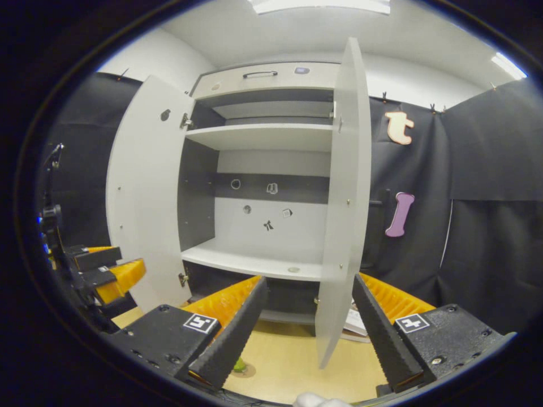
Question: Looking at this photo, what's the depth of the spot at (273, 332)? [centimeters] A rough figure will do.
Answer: Approximately 55 cm

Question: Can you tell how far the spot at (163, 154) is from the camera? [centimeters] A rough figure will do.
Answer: Approximately 43 cm

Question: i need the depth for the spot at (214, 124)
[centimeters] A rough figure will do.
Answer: Approximately 67 cm

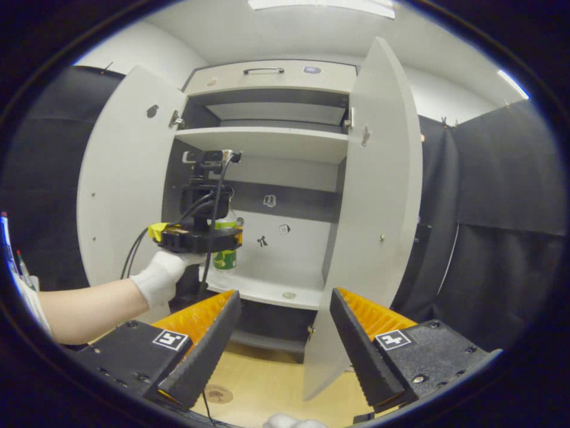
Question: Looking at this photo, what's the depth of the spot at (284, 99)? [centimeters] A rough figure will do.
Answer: Approximately 46 cm

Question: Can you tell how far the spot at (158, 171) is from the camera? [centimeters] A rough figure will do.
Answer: Approximately 40 cm

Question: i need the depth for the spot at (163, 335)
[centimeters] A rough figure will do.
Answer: Approximately 6 cm

